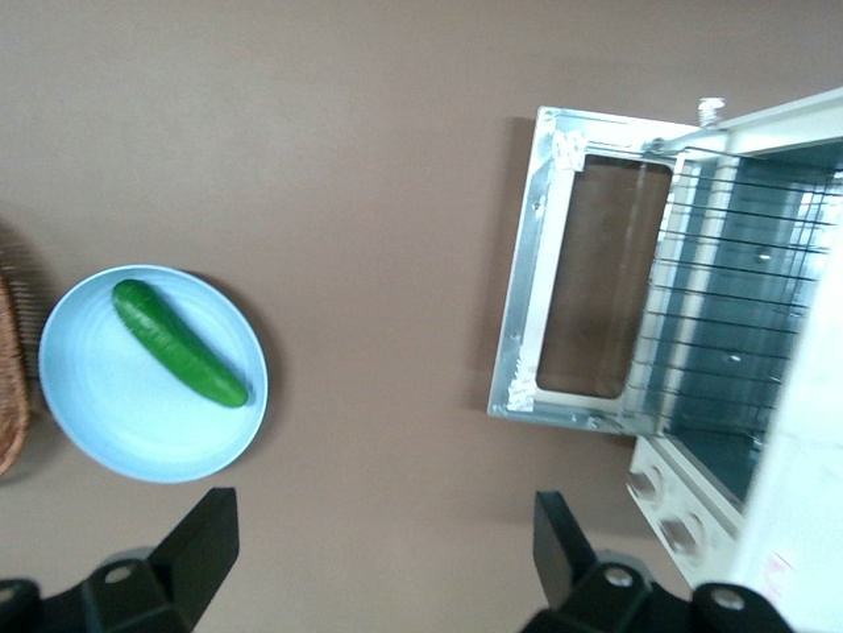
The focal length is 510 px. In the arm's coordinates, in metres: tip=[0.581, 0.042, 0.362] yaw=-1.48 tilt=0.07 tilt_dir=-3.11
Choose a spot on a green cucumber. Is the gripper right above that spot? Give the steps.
Green cucumber: at (150, 319)
Going straight down, the gripper lands at: (420, 298)
Gap right in the image ≈ -0.255 m
Gap up in the image ≈ -0.008 m
Image right, in the arm's axes = (cos(yaw), sin(yaw)) = (cos(-1.48), sin(-1.48)) = (0.091, -0.996)
Image up, in the arm's axes = (-sin(yaw), cos(yaw)) = (0.996, 0.091)
Move = gap right × image right + gap up × image up = -0.255 × (0.091, -0.996) + (-0.008) × (0.996, 0.091) = (-0.031, 0.253) m
Target = tip + move = (0.581, 0.042) + (-0.031, 0.253) = (0.550, 0.295) m
Length of the move = √((-0.031)² + 0.253²) = 0.255 m
Lined up (within 0.02 m)? 0.255 ≥ 0.02, so no
